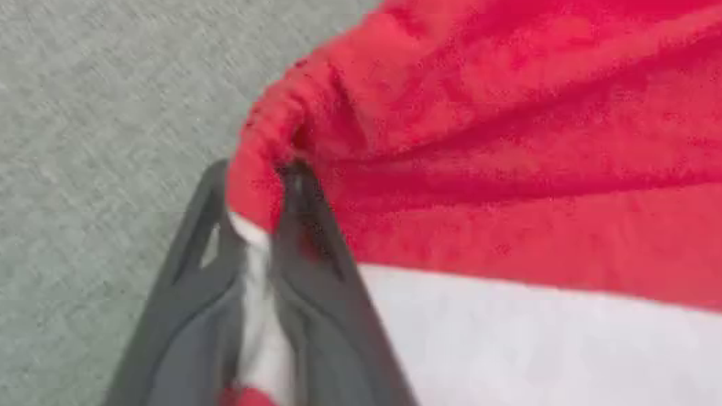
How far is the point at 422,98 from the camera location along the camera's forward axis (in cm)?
12.3

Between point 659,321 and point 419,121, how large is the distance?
5.1 centimetres

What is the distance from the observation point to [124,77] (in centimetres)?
13.4

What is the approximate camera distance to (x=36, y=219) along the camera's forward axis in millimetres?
129

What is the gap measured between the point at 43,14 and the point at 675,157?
0.129 meters

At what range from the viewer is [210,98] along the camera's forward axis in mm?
134

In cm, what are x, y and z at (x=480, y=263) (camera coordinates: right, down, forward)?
(2.0, 1.0, 12.7)

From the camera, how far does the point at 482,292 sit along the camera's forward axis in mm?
125

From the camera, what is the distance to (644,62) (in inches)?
4.96

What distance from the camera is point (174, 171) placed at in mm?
131

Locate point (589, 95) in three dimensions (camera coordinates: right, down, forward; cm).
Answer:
(4.0, -2.0, 12.7)

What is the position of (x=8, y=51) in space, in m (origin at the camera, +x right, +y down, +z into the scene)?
(-0.077, -0.033, 0.135)

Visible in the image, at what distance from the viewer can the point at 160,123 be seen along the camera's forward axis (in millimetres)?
133

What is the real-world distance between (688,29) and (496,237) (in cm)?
4.9

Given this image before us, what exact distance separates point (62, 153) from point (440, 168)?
0.249ft

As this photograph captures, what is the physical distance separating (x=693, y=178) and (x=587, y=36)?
0.031 meters

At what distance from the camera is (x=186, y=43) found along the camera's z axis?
136 millimetres

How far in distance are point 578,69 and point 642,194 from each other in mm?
25
